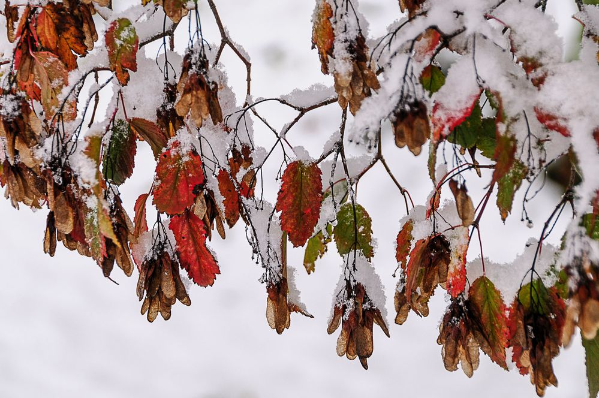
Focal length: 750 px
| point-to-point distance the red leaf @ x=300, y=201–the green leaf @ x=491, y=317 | 5.0 inches |
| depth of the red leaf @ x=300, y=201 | 17.5 inches |
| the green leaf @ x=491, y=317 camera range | 16.1 inches |
